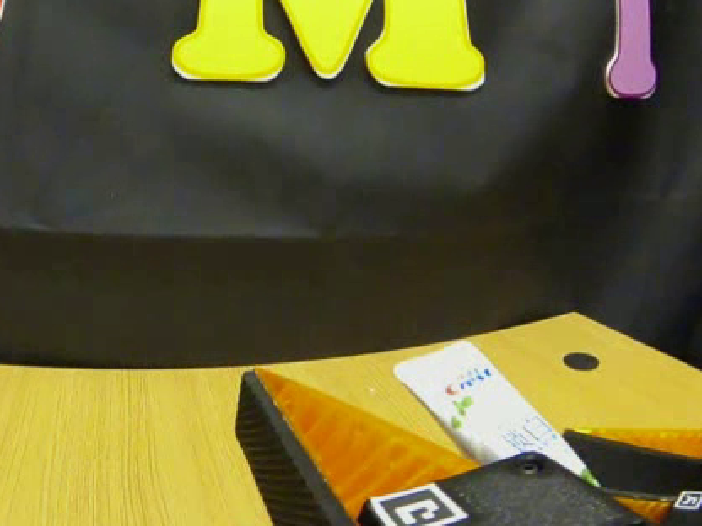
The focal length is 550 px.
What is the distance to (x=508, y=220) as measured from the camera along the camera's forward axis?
646 millimetres

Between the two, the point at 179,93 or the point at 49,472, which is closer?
the point at 49,472

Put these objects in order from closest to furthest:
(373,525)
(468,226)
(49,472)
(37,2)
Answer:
1. (373,525)
2. (49,472)
3. (37,2)
4. (468,226)

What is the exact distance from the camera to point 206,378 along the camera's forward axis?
0.517m

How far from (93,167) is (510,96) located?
18.40 inches

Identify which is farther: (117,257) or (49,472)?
(117,257)

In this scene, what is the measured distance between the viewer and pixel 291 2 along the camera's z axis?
47.6cm

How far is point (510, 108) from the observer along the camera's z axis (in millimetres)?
593

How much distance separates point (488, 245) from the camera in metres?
0.648

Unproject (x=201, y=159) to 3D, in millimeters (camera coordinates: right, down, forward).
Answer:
(-138, -110, 479)

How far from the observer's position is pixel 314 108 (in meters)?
0.511

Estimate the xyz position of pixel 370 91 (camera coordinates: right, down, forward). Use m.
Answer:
(0.028, -0.191, 0.529)

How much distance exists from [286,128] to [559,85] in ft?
1.194

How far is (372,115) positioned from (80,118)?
29.0 cm

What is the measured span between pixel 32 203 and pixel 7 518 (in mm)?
318

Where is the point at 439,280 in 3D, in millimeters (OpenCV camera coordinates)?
(106, 26, 634)

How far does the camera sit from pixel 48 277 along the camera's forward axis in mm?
447

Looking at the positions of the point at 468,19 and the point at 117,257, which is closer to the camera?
the point at 117,257

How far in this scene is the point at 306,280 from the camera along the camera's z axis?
557 mm

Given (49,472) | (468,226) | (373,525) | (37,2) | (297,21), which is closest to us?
(373,525)

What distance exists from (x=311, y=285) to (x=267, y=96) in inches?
8.65

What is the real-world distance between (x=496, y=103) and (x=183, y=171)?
363 millimetres

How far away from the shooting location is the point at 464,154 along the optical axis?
1.916 feet
